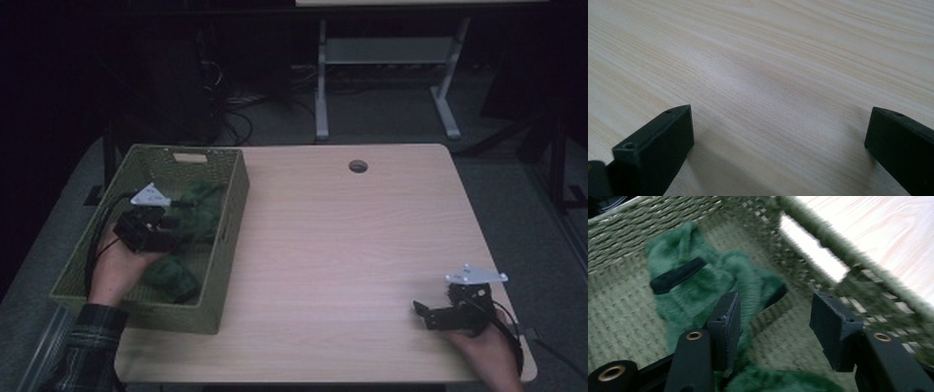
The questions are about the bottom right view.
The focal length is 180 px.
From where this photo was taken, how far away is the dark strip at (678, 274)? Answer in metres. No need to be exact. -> 0.16 metres
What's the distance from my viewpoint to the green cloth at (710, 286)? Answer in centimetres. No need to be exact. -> 16 centimetres
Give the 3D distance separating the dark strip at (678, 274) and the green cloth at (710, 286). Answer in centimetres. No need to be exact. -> 3 centimetres
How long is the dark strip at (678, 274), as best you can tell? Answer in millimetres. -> 53 millimetres
